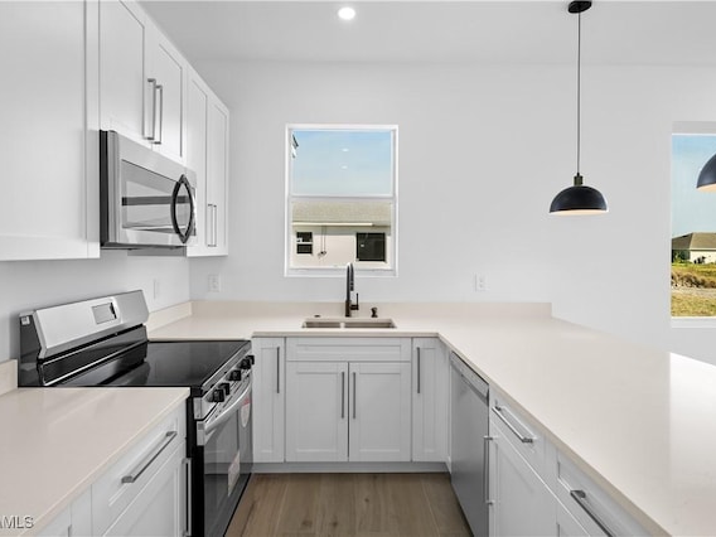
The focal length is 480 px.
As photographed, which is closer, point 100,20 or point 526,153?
point 100,20

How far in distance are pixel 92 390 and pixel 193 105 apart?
63.3 inches

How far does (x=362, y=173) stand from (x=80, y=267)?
202 cm

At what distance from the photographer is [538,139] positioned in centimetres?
340

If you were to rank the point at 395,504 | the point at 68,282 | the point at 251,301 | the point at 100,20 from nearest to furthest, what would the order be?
the point at 100,20 → the point at 68,282 → the point at 395,504 → the point at 251,301

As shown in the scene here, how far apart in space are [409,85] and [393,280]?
1369 mm

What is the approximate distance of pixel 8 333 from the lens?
1564 mm

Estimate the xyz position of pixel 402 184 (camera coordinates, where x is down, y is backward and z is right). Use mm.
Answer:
(-589, -3374, 313)

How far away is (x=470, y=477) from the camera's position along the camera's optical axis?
7.16ft

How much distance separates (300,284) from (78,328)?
5.51 ft

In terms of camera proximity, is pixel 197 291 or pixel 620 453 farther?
pixel 197 291

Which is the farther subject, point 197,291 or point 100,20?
point 197,291

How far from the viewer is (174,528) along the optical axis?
1571 millimetres

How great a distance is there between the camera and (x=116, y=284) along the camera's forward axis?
2.34 meters

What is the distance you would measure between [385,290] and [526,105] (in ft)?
5.37

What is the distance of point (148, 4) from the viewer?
8.31ft

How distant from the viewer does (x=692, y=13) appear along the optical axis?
2.67 metres

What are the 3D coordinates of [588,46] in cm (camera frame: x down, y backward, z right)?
(-142, -308, 146)

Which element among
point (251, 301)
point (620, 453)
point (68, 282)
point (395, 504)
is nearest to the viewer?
point (620, 453)

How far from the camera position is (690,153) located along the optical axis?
3.56 metres

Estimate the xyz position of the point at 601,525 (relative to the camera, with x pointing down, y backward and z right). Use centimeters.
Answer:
(54, -101, 51)

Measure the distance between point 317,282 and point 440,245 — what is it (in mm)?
911

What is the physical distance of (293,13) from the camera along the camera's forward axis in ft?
8.67
